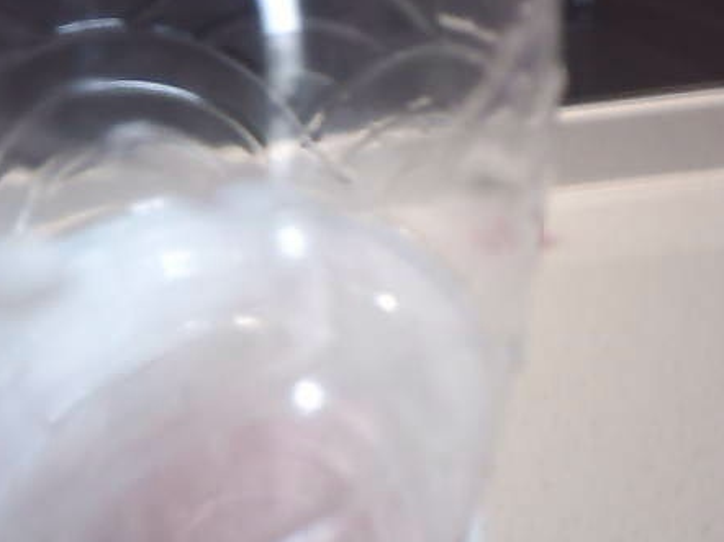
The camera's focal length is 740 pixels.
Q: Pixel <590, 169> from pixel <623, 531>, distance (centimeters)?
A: 32.1 cm
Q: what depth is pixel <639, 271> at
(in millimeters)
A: 405 mm
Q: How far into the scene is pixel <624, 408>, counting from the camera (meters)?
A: 0.293 m
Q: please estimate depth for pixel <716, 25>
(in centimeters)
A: 49.6 cm
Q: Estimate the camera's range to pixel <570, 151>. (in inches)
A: 19.8 in
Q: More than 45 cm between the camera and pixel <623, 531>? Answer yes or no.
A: no
